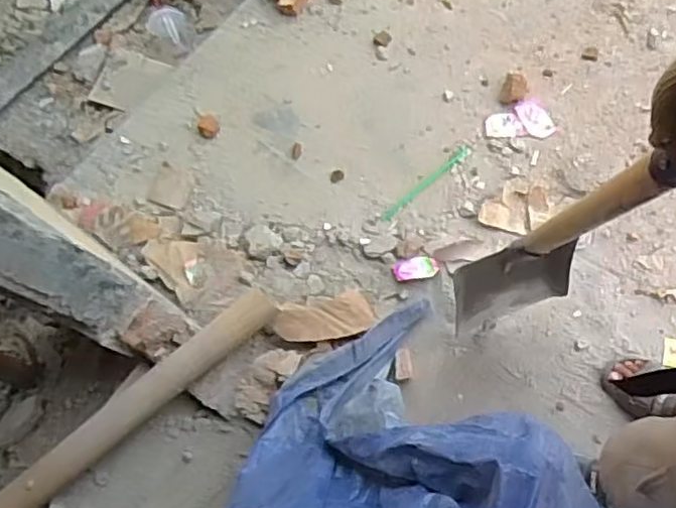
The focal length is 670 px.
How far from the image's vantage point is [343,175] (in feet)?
5.177

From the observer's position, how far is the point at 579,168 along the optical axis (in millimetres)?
1499

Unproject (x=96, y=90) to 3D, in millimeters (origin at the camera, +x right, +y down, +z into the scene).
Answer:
(-587, -400, 1876)

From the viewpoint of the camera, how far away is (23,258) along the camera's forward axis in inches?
42.24

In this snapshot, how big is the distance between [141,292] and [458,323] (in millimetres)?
609

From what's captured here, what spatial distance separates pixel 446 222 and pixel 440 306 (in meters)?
0.198

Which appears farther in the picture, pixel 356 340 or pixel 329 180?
pixel 329 180

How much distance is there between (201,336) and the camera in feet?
4.506

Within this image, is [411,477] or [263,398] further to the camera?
[263,398]

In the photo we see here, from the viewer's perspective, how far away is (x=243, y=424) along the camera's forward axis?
1.397 metres

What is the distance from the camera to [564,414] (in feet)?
4.322

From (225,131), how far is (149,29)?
0.460m

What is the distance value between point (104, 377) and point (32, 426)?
0.591ft

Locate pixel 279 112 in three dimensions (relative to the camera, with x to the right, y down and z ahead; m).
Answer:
(-0.123, -0.322, 1.645)

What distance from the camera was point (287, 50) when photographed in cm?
168.8

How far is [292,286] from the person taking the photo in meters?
1.486

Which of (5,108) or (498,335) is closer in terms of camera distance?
(498,335)

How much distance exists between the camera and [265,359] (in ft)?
4.569

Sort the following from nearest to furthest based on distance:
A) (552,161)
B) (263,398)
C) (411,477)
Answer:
(411,477), (263,398), (552,161)

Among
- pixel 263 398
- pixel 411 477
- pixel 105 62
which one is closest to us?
pixel 411 477

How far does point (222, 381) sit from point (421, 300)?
0.441 meters

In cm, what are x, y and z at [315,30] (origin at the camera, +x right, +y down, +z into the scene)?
(-4.0, -52.8, 170.3)

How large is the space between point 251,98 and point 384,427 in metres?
0.892
